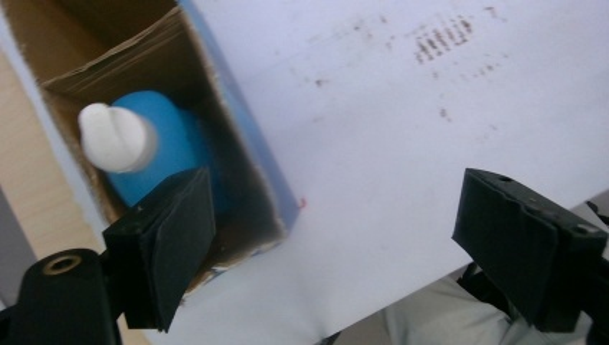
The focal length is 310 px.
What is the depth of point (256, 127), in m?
0.344
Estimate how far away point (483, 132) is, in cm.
34.6
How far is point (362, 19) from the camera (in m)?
0.349
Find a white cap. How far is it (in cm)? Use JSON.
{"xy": [115, 137], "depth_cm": 15.3}
